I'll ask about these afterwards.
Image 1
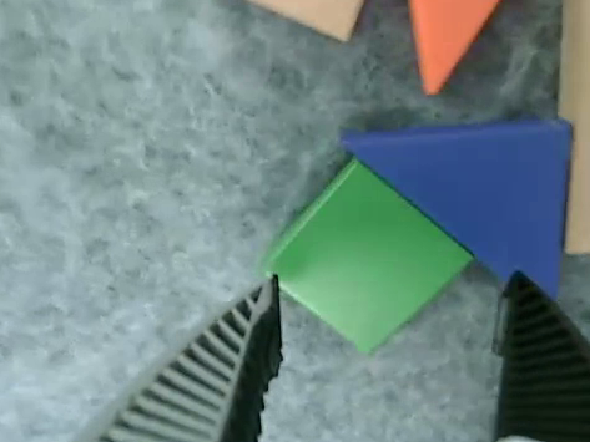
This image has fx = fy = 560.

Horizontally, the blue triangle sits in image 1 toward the right.
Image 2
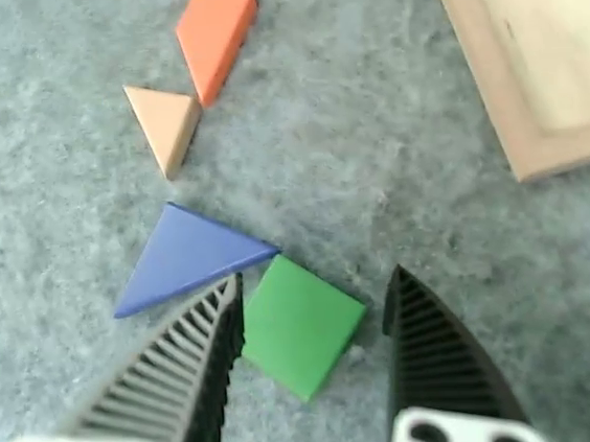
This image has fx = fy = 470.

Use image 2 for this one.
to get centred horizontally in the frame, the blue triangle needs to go right.
